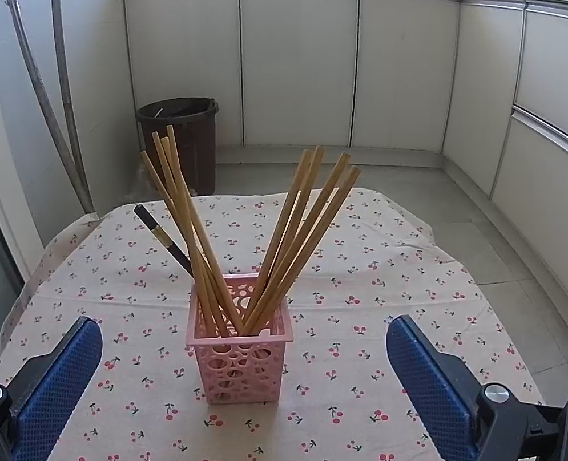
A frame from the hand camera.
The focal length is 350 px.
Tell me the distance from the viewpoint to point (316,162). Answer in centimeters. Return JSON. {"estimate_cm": 28.6}
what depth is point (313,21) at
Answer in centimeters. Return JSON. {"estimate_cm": 102.6}
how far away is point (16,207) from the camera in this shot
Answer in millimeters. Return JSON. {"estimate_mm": 385}
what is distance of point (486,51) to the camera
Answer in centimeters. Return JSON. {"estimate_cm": 90.8}
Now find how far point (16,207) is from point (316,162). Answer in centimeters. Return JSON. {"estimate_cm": 40.9}
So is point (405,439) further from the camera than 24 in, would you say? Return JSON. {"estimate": false}
